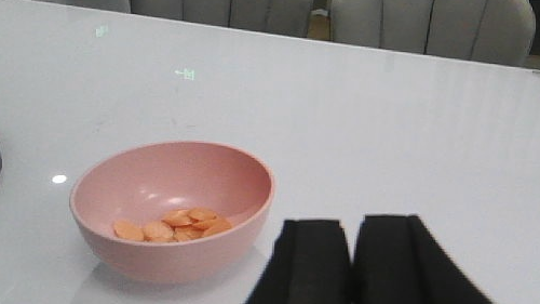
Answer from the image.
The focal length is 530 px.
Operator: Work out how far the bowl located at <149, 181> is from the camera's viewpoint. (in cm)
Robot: 42.1
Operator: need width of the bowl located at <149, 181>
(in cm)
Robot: 12.1
